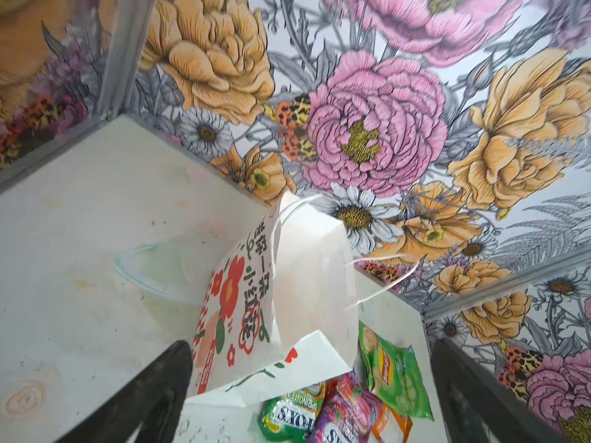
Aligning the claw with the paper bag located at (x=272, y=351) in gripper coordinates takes 3.7 centimeters to the left and 12.5 centimeters down.
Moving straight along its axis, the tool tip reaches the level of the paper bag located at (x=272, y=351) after 9.3 centimeters.
